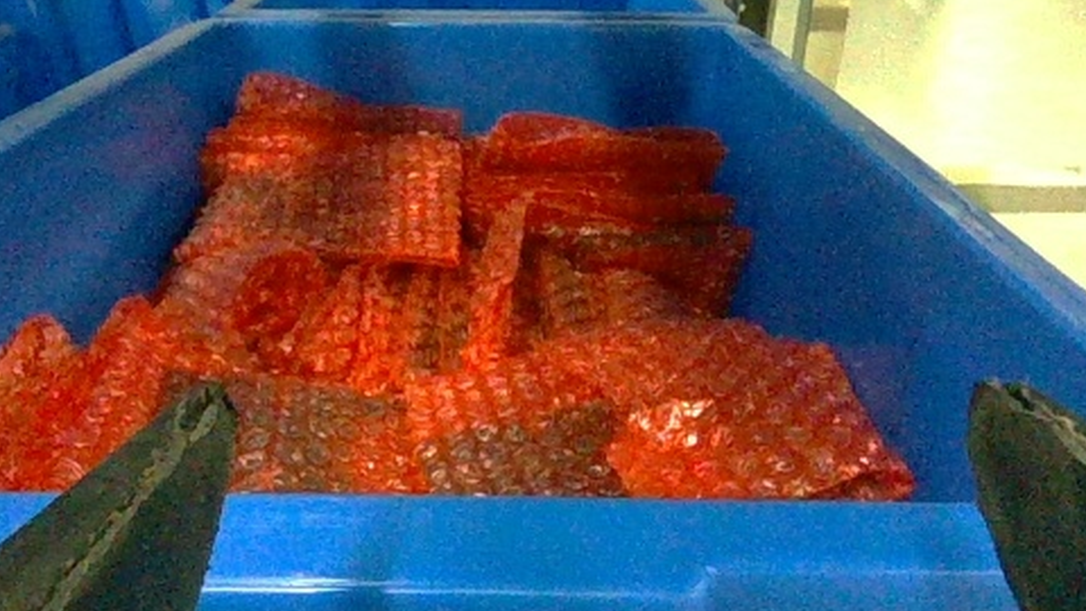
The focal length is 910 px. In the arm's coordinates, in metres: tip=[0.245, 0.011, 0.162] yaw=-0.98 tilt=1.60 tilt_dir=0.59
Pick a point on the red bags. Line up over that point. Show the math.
Red bags: pixel (433, 338)
Going straight down, the gripper lands: below the image
Error right in the image ≈ -0.045 m
Error up in the image ≈ 0.237 m
Image right, in the arm's axes = (cos(yaw), sin(yaw)) = (cos(-0.98), sin(-0.98)) = (0.557, -0.830)
Image up, in the arm's axes = (-sin(yaw), cos(yaw)) = (0.830, 0.557)
Move = error right × image right + error up × image up = -0.045 × (0.557, -0.830) + 0.237 × (0.830, 0.557) = (0.172, 0.169) m
New position = tip + move = (0.245, 0.011) + (0.172, 0.169) = (0.417, 0.180) m
Distance to move = √(0.172² + 0.169²) = 0.241 m
Lined up before moving (within 0.02 m)? 0.241 ≥ 0.02, so no
